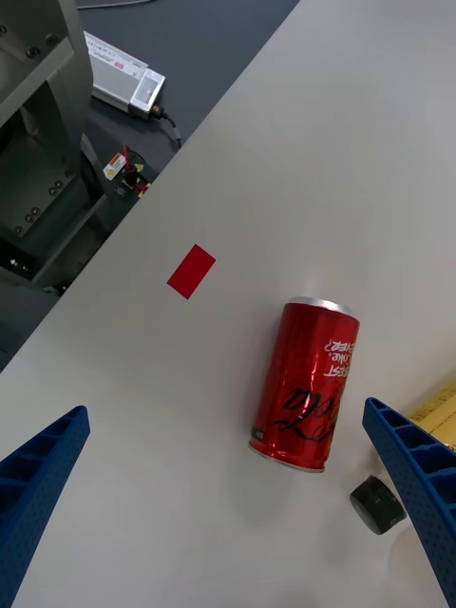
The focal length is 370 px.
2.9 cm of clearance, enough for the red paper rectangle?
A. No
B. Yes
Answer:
B
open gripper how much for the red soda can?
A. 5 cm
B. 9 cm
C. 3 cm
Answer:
A
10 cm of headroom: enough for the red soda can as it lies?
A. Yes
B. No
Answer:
A
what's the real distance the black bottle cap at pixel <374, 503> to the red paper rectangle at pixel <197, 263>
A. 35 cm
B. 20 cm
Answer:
B
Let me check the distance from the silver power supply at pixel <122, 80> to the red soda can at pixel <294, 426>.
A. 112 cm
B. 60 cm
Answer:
A
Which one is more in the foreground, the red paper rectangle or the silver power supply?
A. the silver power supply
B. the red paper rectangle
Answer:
B
